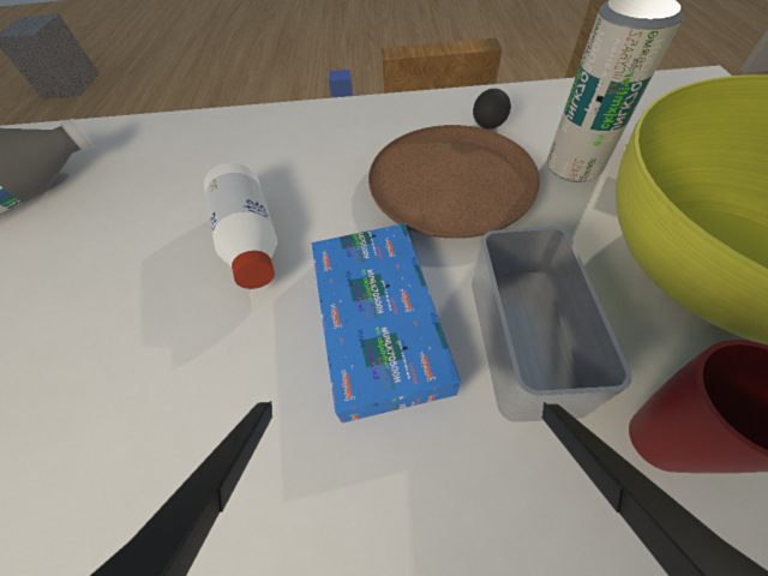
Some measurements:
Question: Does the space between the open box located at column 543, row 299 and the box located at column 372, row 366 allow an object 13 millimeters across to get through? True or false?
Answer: true

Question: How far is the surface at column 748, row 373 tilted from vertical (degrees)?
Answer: 4 deg

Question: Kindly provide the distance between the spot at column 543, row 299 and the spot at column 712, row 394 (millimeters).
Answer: 109 millimeters

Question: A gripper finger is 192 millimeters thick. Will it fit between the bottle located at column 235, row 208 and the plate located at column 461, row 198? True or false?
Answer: false

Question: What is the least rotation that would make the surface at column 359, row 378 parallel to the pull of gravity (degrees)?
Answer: 90 deg

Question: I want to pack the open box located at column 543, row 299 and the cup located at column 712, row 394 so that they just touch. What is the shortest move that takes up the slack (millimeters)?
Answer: 15 millimeters

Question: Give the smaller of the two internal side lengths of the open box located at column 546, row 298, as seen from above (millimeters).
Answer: 54 millimeters

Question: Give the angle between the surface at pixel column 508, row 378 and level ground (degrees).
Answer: 90 deg

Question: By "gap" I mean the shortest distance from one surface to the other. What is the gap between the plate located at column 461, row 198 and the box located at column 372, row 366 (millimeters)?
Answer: 7 millimeters

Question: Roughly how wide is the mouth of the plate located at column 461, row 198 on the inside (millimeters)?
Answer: 158 millimeters

